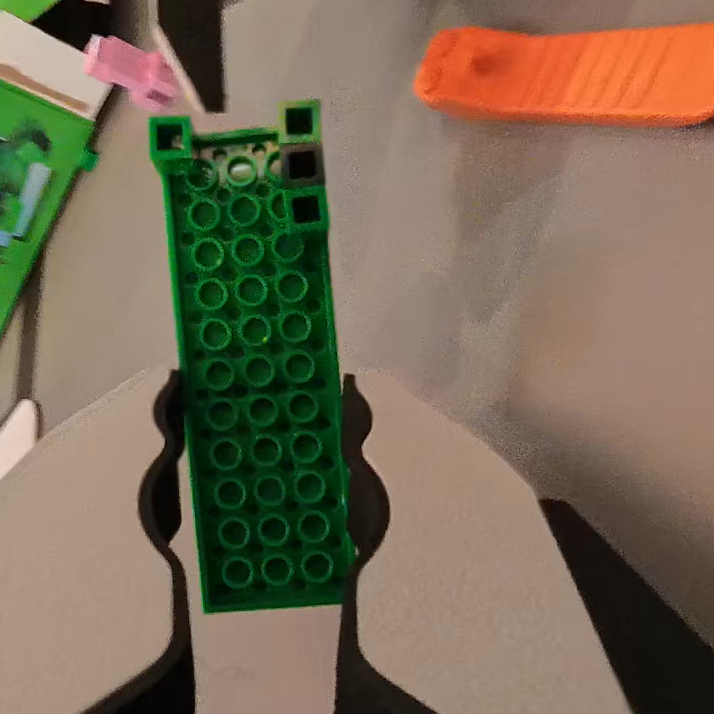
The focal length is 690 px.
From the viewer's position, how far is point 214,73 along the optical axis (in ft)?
0.470

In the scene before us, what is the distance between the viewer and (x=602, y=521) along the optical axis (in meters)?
0.122

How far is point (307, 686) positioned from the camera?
0.163 m

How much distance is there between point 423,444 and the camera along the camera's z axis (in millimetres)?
107

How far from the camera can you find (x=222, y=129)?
0.914 feet

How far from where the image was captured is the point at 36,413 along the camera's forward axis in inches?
15.23

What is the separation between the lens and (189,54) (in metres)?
0.141
